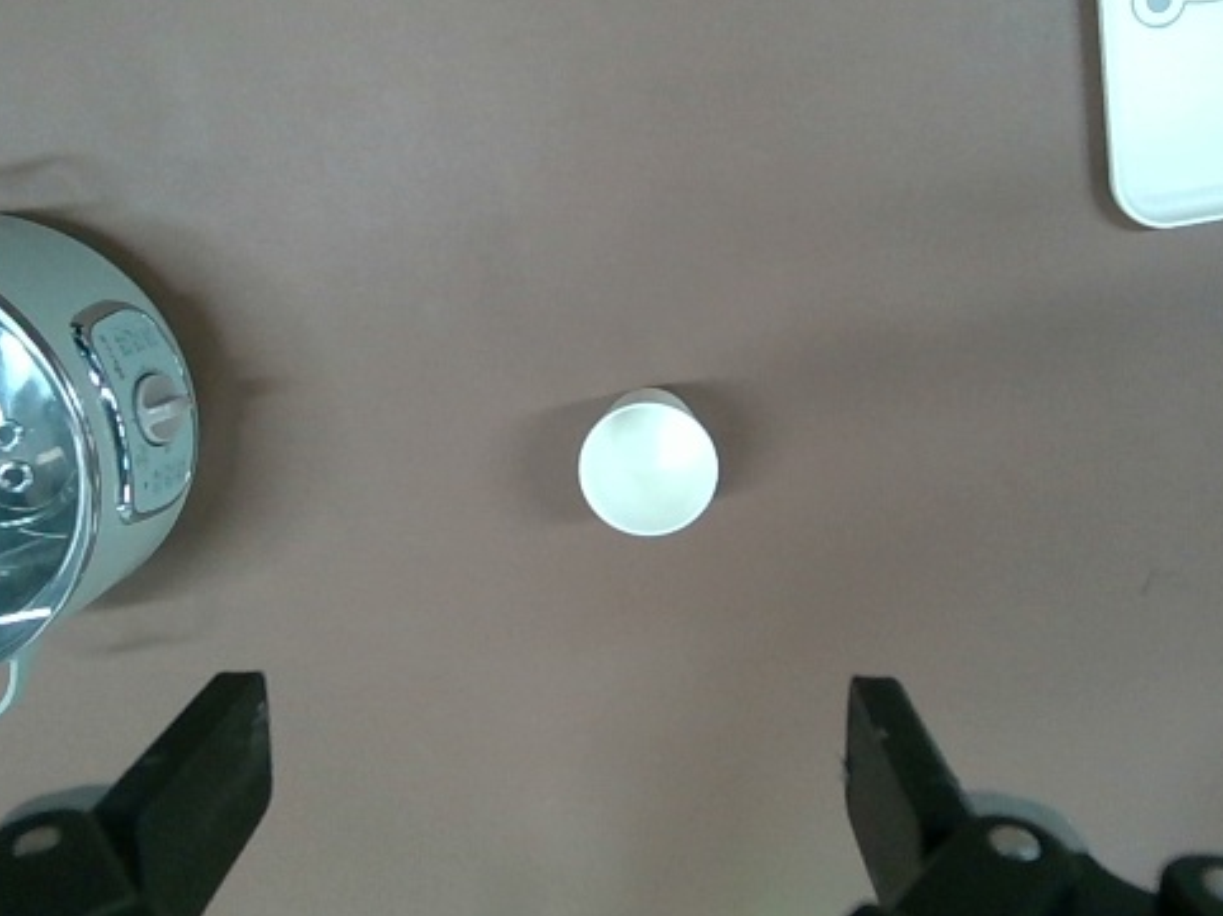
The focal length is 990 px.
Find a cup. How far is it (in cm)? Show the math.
Pixel: (648, 463)
Edge pixels: (600, 419), (697, 516)
Apparent span = √((697 − 600)² + (516 − 419)²) = 137 px
Physical span ≈ 7.5 cm
Depth = focal length × physical span ÷ apparent span = 990 × 7.5 ÷ 137 = 54.2 cm
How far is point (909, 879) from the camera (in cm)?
11.5
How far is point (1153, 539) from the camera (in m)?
0.633
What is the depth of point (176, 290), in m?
0.616
